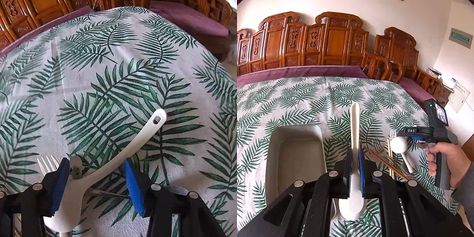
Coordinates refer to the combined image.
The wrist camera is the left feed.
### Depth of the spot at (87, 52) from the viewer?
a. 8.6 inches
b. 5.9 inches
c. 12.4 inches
a. 8.6 inches

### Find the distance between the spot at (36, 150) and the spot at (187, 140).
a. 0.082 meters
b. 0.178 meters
b. 0.178 meters

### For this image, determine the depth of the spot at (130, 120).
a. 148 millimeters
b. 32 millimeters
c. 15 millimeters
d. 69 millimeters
a. 148 millimeters

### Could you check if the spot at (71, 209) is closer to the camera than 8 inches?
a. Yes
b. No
a. Yes

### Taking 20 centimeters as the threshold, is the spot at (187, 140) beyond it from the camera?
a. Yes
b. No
b. No

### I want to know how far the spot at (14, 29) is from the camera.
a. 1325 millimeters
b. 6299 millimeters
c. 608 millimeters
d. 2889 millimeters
c. 608 millimeters

